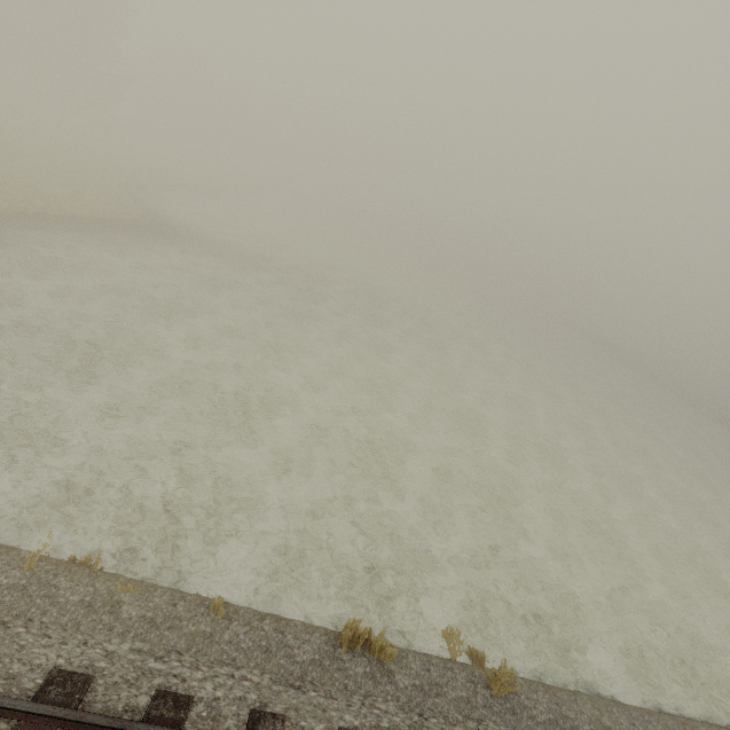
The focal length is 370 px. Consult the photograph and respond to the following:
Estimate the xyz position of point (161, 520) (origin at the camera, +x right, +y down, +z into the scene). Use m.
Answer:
(-4.87, 3.71, 8.76)

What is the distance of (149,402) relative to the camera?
11665 millimetres

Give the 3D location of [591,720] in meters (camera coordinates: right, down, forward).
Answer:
(4.74, 7.41, 7.65)

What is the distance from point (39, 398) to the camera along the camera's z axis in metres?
10.1

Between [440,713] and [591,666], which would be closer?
[440,713]

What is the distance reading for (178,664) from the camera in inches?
225

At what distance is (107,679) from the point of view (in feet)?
17.1

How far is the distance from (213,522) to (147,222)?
23.6 metres

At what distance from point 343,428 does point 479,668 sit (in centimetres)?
878

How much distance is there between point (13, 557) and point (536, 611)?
12.7 meters

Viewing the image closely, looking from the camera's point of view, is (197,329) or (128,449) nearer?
(128,449)

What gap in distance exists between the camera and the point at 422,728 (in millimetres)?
6224

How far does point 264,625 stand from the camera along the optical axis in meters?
6.79

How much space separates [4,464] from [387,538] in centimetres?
972

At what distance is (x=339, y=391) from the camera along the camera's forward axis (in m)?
17.1

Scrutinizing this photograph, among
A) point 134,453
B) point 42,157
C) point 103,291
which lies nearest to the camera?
point 134,453

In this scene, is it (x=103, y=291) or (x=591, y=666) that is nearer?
(x=591, y=666)

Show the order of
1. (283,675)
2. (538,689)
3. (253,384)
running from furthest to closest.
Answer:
(253,384), (538,689), (283,675)

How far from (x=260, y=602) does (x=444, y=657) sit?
434cm

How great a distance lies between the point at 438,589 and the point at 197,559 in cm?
640
